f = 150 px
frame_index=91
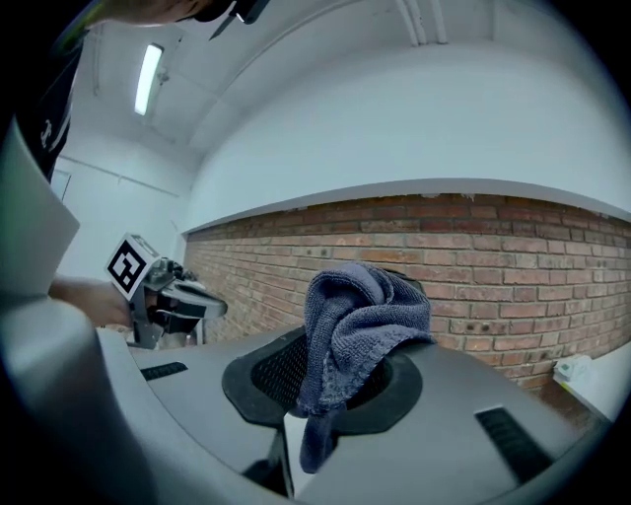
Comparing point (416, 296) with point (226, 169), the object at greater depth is point (226, 169).
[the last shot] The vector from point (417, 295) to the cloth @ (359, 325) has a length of 0.052 metres.
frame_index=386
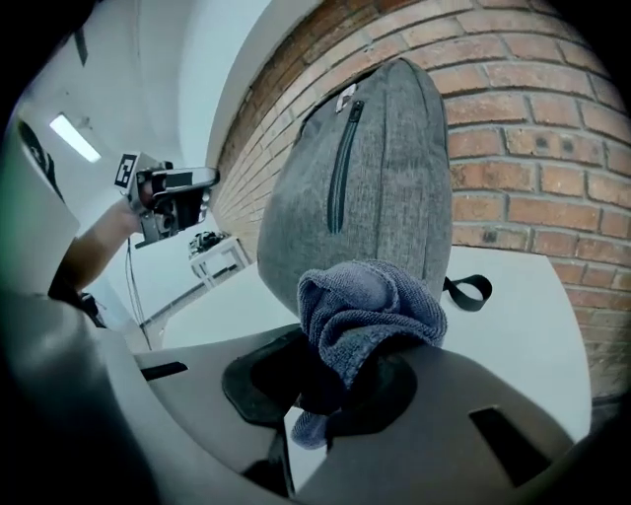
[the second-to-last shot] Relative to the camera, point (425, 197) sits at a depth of 0.495 metres.
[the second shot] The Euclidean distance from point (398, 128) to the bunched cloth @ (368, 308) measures 0.144 metres.
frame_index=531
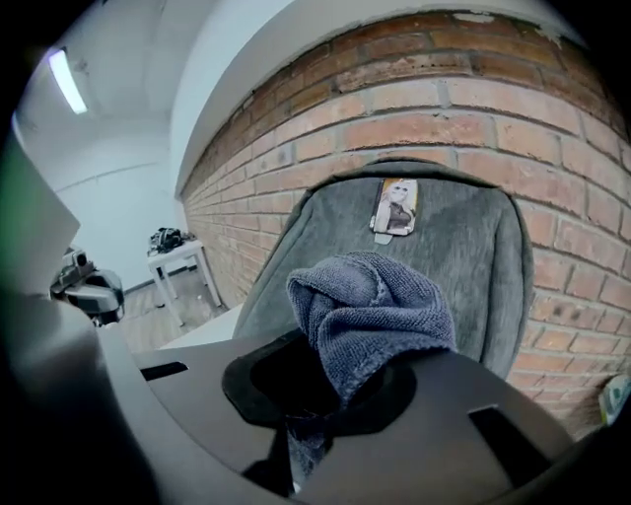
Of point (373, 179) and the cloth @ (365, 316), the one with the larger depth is point (373, 179).
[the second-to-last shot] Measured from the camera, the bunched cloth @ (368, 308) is 0.077 metres away.
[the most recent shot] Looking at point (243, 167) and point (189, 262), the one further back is point (189, 262).
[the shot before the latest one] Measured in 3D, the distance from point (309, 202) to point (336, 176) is 0.034 metres.
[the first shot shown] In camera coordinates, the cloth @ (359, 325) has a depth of 0.078 metres.
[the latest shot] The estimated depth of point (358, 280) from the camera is 0.089 metres.
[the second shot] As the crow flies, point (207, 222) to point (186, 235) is 0.520 metres.
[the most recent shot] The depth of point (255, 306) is 0.165 metres.
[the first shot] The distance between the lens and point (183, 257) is 2.183 metres.
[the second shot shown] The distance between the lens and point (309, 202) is 0.131 metres.
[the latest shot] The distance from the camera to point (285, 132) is 0.299 metres.
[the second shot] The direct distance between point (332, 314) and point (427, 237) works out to 0.087 metres.
